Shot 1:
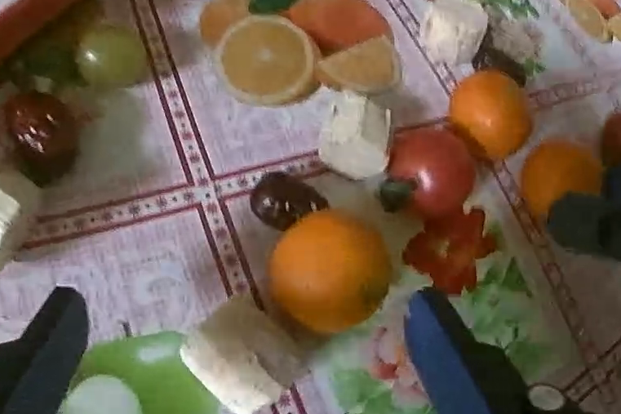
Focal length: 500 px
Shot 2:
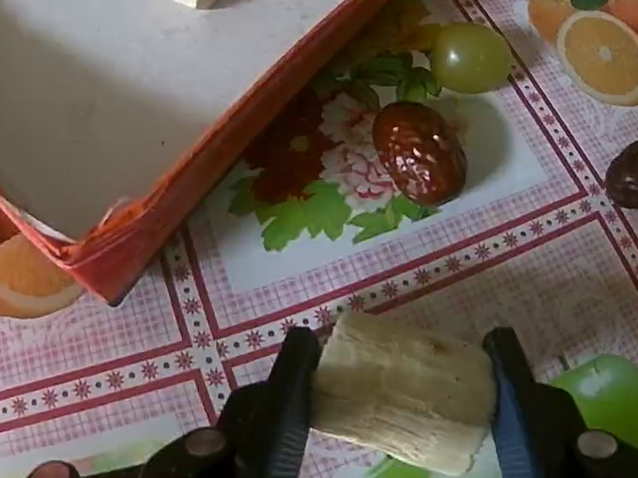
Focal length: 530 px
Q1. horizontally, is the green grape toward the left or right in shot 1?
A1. left

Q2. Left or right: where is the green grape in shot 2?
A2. right

